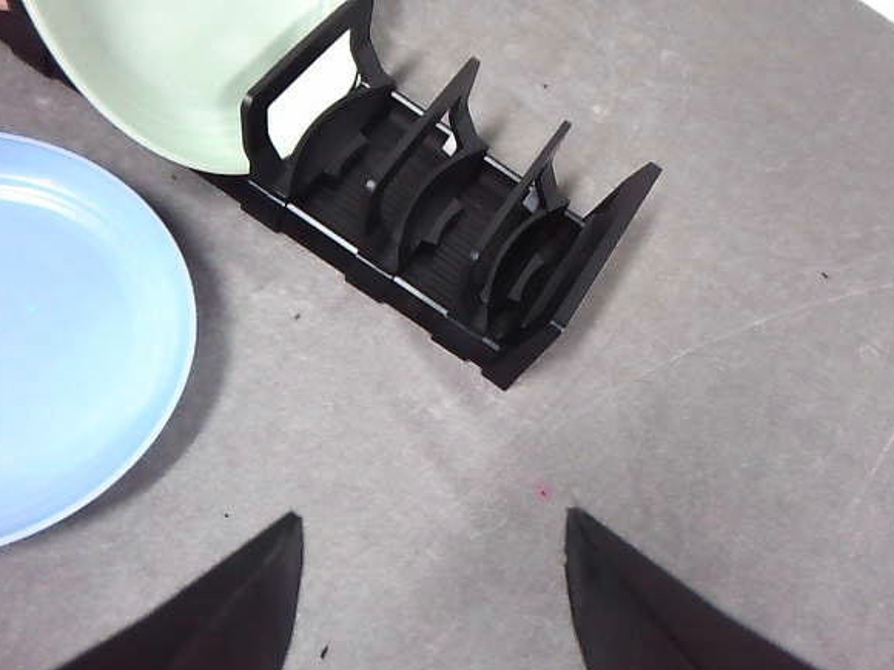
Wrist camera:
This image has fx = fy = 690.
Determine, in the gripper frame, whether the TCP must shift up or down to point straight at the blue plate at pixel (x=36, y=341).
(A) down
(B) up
A
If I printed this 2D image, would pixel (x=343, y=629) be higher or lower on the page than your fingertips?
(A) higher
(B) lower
B
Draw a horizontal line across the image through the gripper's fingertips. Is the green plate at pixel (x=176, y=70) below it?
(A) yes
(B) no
B
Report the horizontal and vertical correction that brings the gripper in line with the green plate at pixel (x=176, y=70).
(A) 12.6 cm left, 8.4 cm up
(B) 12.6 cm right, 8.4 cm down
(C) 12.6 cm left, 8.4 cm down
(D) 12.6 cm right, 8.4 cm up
A
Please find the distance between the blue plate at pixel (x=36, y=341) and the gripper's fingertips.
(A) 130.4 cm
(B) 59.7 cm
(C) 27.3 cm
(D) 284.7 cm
C
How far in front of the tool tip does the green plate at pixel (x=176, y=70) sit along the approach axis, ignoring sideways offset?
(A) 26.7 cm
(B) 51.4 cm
A
